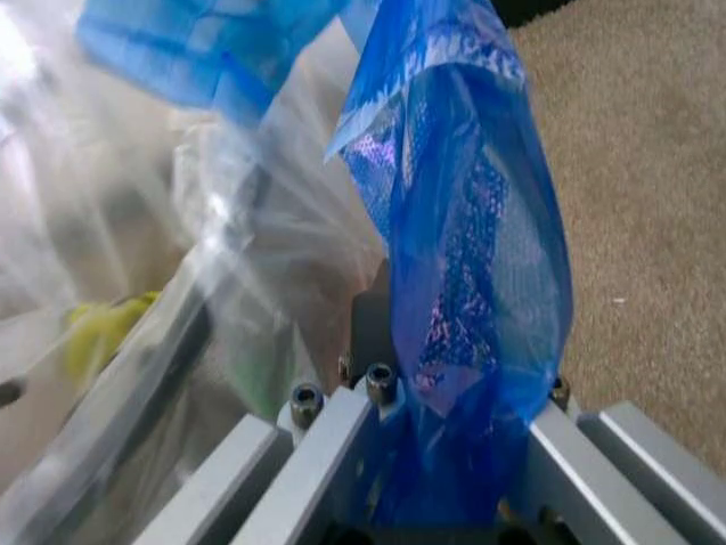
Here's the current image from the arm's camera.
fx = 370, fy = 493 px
Input: need distance the point at (701, 287) to the point at (584, 86)
Use centimetres. Format: JSON
Output: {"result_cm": 19.5}
Input: How much distance separates the camera from the point at (703, 421)? Use centimetres. Format: JSON
Output: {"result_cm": 25.6}
Input: i need the depth for the point at (703, 388)
Use centimetres. Format: JSON
Output: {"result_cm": 26.3}
Input: Compare the depth of the point at (584, 86) and the point at (604, 271). Which is farther? Format: JSON
Output: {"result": "point at (584, 86)"}
